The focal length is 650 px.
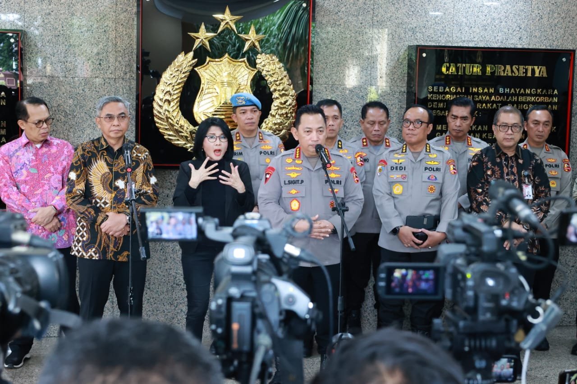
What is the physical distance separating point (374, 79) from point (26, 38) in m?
2.52

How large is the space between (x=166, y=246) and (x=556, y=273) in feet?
9.96

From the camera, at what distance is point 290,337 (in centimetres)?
180

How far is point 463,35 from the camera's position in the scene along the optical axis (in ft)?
16.2

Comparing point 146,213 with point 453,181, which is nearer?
point 146,213

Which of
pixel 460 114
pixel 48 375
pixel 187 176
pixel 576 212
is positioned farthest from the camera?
pixel 460 114

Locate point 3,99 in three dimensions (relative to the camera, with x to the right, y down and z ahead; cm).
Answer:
(-195, -63, 448)

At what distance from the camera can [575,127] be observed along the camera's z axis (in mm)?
5023

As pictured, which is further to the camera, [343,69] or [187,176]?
[343,69]

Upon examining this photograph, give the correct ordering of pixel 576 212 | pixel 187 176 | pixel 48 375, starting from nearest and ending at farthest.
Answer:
1. pixel 48 375
2. pixel 576 212
3. pixel 187 176

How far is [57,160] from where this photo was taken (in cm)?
416

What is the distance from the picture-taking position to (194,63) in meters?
4.62

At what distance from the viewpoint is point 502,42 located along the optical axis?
4.96 m

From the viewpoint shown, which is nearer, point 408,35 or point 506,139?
point 506,139

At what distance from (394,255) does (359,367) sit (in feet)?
11.0

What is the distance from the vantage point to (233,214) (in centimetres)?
378

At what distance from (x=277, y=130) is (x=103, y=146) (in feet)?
4.27

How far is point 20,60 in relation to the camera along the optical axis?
4.52m

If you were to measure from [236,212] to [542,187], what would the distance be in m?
1.94

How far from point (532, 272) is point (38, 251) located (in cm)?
353

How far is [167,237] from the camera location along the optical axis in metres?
1.92

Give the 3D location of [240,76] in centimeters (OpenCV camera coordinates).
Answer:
(-34, -83, 468)

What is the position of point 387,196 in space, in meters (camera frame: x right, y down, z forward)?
(0.63, 0.03, 4.14)
